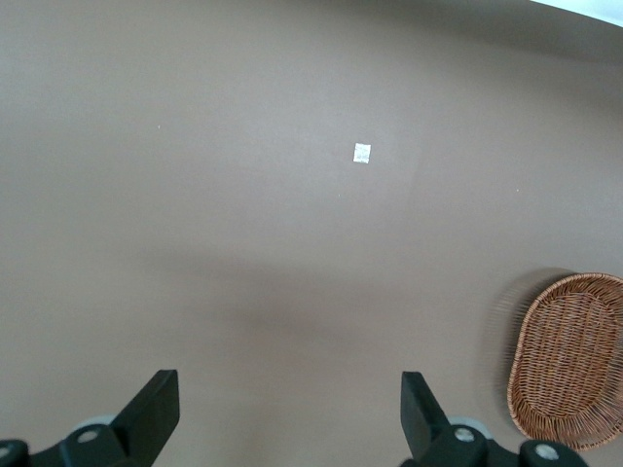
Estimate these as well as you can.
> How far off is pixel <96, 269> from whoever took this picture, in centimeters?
~59.4 centimeters.
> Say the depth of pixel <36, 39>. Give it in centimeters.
~54.6 centimeters.
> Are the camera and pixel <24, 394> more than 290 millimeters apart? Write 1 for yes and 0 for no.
1
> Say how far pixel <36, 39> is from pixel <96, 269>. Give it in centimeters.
~34.7 centimeters.
